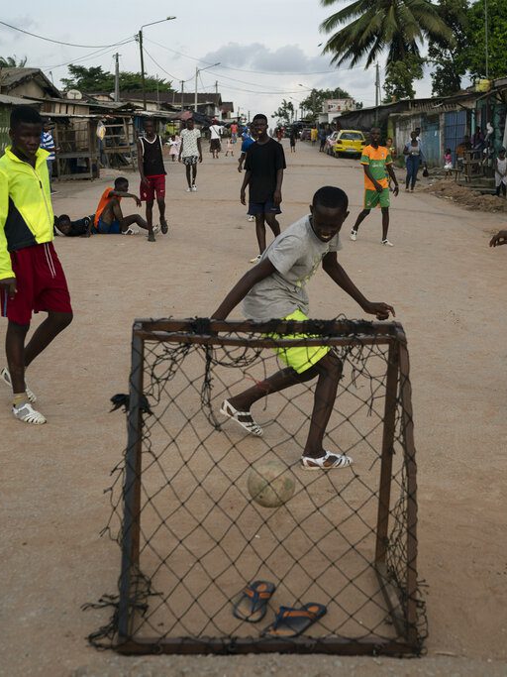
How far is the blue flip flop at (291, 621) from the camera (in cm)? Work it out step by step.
Endpoints: (264, 633), (326, 607)
True size ≈ 25.1 cm
Size in pixels = sqrt((326 - 264)^2 + (633 - 607)^2) = 67 px
Focal length ≈ 910 px
Distance = focal length * true size / size in pixels = 910 * 25.1 / 67 = 340.9 cm
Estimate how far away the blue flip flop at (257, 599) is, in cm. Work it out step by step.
Endpoints: (262, 580), (244, 621)
True size ≈ 17.2 cm
Size in pixels = sqrt((262 - 244)^2 + (621 - 580)^2) = 45 px
Distance = focal length * true size / size in pixels = 910 * 17.2 / 45 = 347.8 cm
